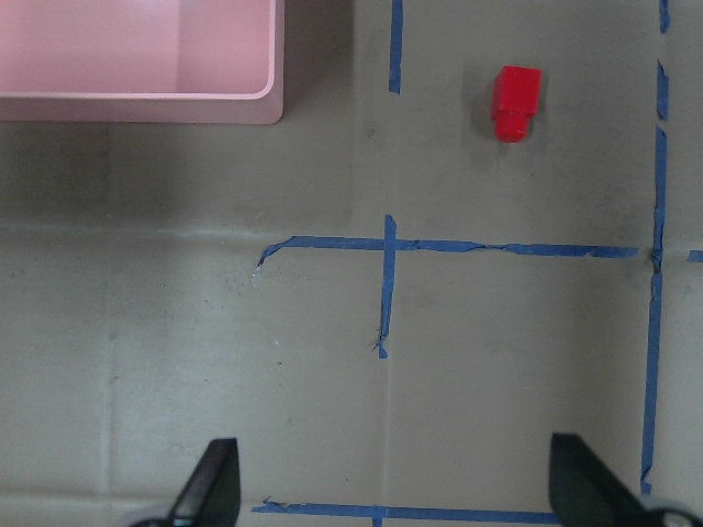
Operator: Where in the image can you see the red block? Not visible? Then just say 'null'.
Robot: [514, 101]
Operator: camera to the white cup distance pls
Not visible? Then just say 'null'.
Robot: null
